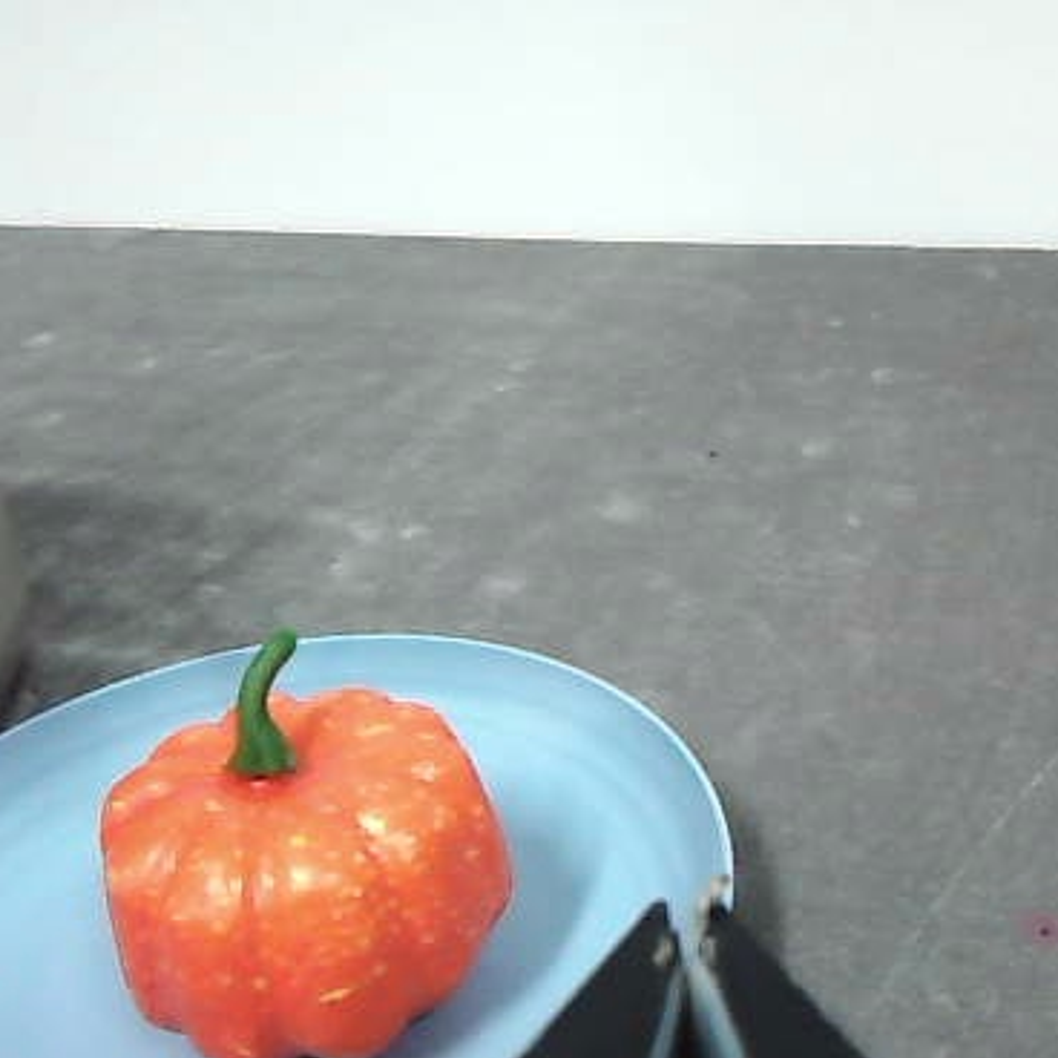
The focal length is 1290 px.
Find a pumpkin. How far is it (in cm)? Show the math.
Position in the image: (306, 878)
Endpoints: (123, 953), (495, 809)
Span in pixels = sqrt((495 - 123)^2 + (953 - 809)^2) = 399 px
True span: about 7.5 cm
Distance = focal length * true span / span in pixels = 1290 * 7.5 / 399 = 24.2 cm
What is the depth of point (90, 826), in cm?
32.7
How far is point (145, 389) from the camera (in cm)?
59.4
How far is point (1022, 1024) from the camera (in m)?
0.270
